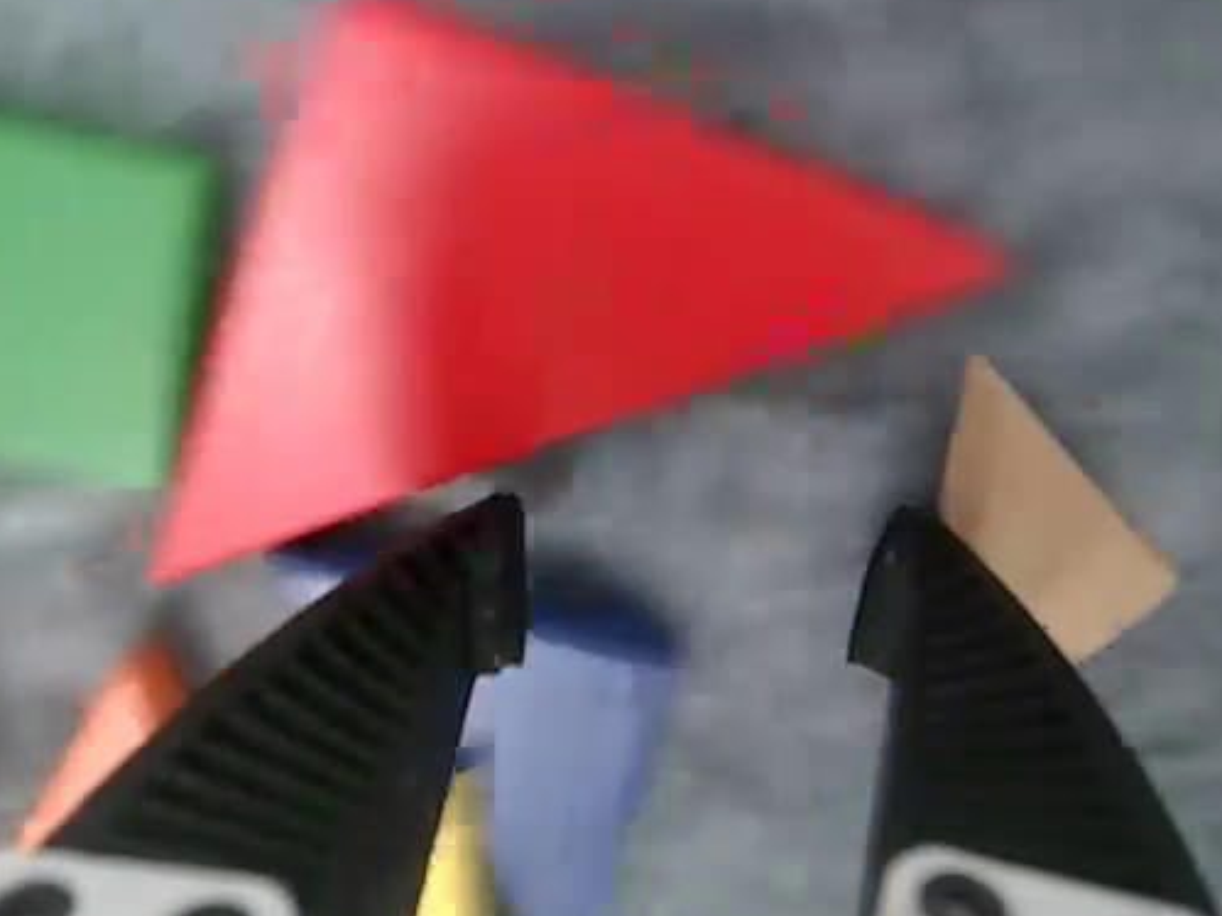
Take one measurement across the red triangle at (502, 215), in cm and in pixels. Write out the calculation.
True size ≈ 4.5 cm
Edges: (427, 4), (581, 433)
Apparent size = √((581 - 427)² + (433 - 4)²) = 456 px
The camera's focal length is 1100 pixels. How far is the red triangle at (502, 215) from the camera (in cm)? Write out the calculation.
Distance from the camera = focal length · true size / apparent size = 1100 · 4.5 / 456 = 10.9 cm
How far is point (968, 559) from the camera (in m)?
0.110
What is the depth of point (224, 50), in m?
0.110
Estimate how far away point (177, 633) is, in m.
0.134
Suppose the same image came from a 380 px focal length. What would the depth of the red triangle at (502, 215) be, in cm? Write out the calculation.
Distance from the camera = focal length · true size / apparent size = 380 · 4.5 / 456 = 3.8 cm
